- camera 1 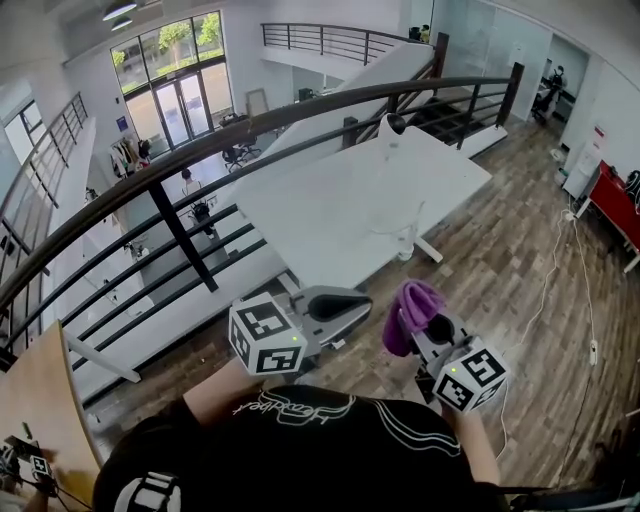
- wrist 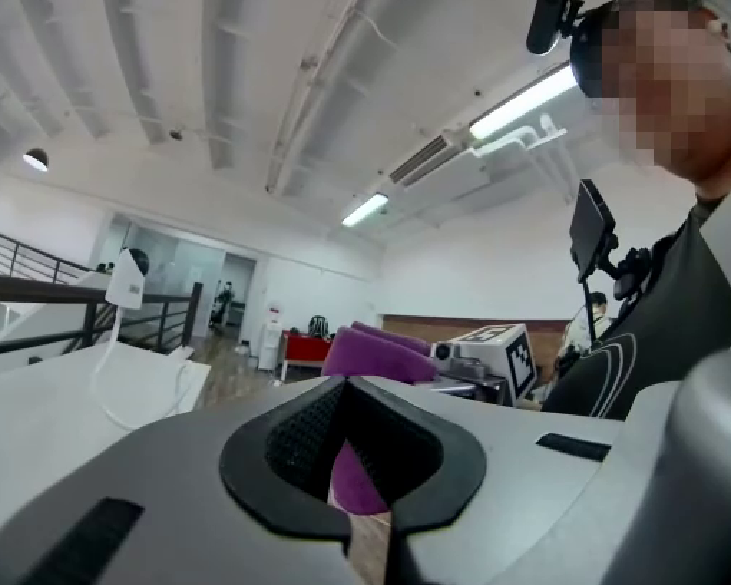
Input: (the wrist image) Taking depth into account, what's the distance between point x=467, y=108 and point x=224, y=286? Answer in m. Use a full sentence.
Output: The 3D distance between point x=467, y=108 and point x=224, y=286 comes to 6.89 m.
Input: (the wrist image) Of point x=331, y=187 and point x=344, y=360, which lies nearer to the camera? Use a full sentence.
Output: Of point x=331, y=187 and point x=344, y=360, the one in front from the camera's view is point x=344, y=360.
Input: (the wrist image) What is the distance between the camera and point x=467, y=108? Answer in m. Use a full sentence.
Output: Relative to the camera, point x=467, y=108 sits at a depth of 1.85 m.
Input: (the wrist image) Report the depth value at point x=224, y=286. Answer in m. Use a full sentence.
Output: Point x=224, y=286 sits 5.68 m from the camera.
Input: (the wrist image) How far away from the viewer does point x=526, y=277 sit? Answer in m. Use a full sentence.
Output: Point x=526, y=277 lies at roughly 2.67 m from the camera.
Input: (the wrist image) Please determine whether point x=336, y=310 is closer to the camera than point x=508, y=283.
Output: no
